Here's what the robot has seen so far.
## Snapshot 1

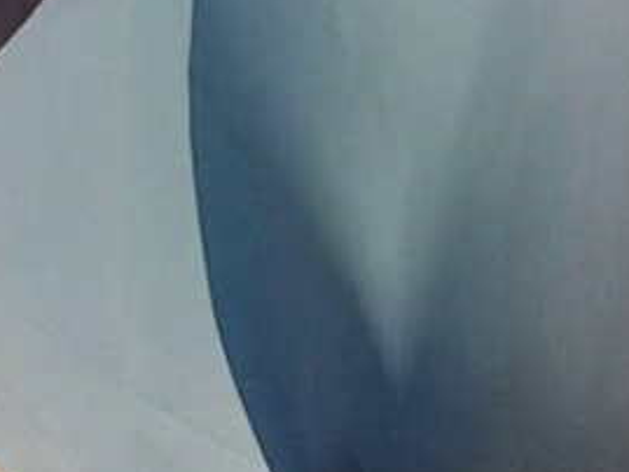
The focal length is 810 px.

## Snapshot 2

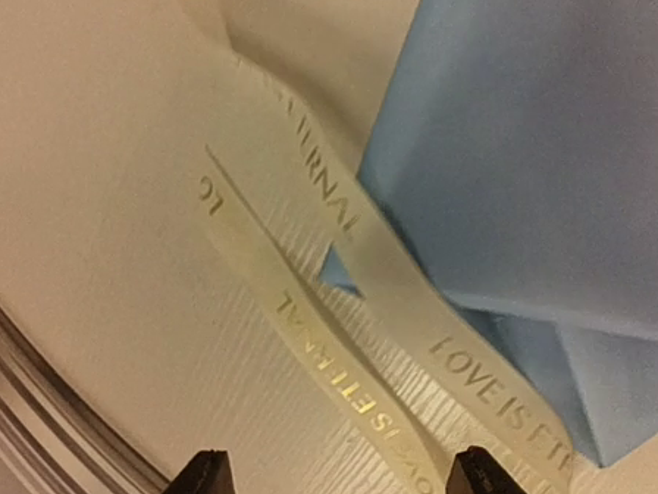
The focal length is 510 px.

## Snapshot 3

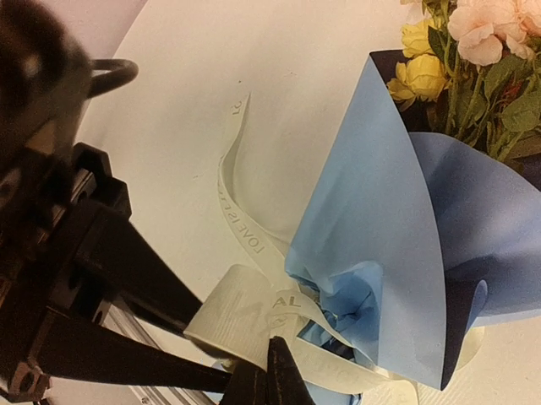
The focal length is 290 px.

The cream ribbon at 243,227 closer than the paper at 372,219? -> No.
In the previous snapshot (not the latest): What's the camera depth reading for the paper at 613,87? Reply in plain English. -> 5.1 in or so.
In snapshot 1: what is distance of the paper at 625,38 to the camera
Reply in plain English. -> Looks like 4.9 in.
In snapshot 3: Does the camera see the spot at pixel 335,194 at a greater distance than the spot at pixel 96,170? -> Yes.
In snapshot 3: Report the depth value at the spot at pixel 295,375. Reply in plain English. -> Roughly 2.7 in from the viewpoint.
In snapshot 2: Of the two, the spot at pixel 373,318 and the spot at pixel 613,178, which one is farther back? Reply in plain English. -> Probably the spot at pixel 373,318.
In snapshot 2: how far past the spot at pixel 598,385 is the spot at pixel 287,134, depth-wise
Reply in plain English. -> 1.8 in, approximately.
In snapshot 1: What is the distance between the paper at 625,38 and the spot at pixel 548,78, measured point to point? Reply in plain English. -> About 0.6 in apart.
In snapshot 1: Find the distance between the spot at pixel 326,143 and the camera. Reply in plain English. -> Roughly 6.3 in from the viewpoint.
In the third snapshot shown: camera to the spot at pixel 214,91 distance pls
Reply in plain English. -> Approximately 12.8 in.
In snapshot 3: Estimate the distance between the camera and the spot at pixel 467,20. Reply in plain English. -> Its depth is about 5.1 in.
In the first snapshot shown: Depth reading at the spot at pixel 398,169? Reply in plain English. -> I'd say 5.9 in.
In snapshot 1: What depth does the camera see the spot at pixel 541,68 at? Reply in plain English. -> Around 5.2 in.
